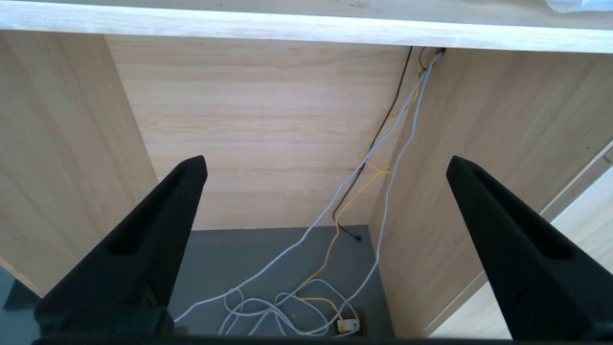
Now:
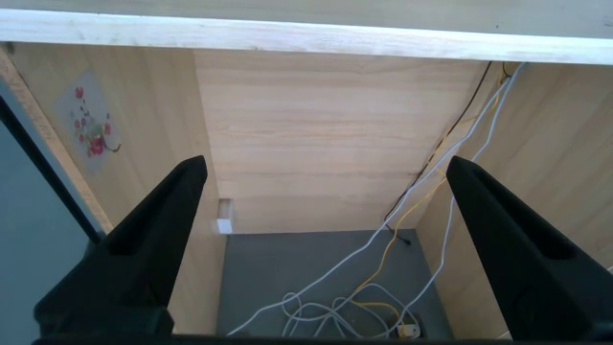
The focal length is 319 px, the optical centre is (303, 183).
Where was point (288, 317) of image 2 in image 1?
[228, 312]
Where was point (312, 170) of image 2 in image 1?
[251, 164]
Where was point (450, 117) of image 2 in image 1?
[380, 111]
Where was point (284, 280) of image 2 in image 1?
[229, 273]
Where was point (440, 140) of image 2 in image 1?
[374, 134]
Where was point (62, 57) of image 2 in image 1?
out of view
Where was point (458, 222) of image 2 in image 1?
[397, 217]
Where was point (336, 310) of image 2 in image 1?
[277, 306]
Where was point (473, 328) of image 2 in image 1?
[408, 323]
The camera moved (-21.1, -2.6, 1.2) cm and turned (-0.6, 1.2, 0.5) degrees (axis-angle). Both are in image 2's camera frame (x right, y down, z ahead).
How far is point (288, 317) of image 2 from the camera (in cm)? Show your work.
Same point in image 1: (228, 312)
Lens distortion: small
Without the rotation = (228, 312) rotated by (0.6, -1.2, -0.5) degrees = (222, 309)
Disparity in x = 222 - 288 = -66 px
Pixels from centre = 222 - 303 = -81 px
Depth = (focal length * move right - pixels from centre * move ahead) / disparity = (319 * (-21.1) - (-81) * 1.2) / (-66) = (-6730.9 - (-97.2)) / (-66) = -6633.7 / (-66) = 100.5 cm
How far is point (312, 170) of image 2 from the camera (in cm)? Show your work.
Same point in image 1: (251, 164)
Lens distortion: small
Without the rotation = (251, 164) rotated by (0.6, -1.2, -0.5) degrees = (244, 161)
Disparity in x = 244 - 312 = -68 px
Pixels from centre = 244 - 303 = -59 px
Depth = (focal length * move right - pixels from centre * move ahead) / disparity = (319 * (-21.1) - (-59) * 1.2) / (-68) = (-6730.9 - (-70.8)) / (-68) = -6660.1 / (-68) = 97.9 cm
